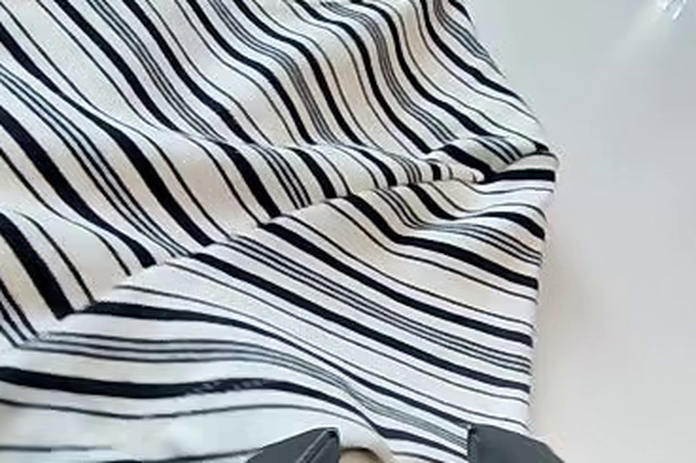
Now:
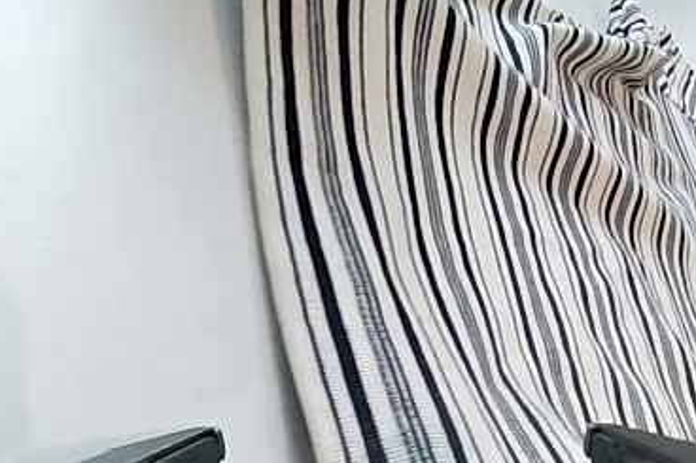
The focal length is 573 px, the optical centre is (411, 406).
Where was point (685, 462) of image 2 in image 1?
on the gripper
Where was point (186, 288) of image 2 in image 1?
out of view
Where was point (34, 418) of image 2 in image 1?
out of view
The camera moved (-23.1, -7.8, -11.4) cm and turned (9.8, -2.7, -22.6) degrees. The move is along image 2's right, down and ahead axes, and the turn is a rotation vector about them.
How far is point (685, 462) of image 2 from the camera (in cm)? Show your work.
Same point in image 1: it moves with the camera, so can't triangulate
Depth ≈ 7.2 cm
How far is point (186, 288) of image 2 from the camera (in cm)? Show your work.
Same point in image 1: out of view, so can't triangulate
Depth ≈ 12.4 cm
